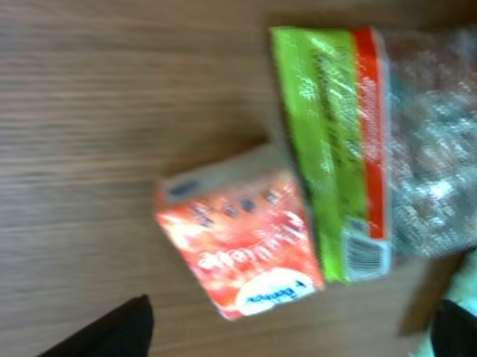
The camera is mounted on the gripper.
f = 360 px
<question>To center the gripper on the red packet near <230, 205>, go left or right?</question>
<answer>For the red packet near <230, 205>, it's left.</answer>
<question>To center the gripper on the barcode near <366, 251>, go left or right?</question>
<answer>For the barcode near <366, 251>, it's right.</answer>
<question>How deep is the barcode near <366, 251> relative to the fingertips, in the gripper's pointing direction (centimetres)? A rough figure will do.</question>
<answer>Roughly 8 centimetres.</answer>
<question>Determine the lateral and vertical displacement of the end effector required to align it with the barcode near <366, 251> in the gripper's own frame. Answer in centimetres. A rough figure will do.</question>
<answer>It's 4 centimetres right and 3 centimetres down.</answer>
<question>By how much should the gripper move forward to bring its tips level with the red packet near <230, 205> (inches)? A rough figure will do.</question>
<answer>2 inches or so.</answer>
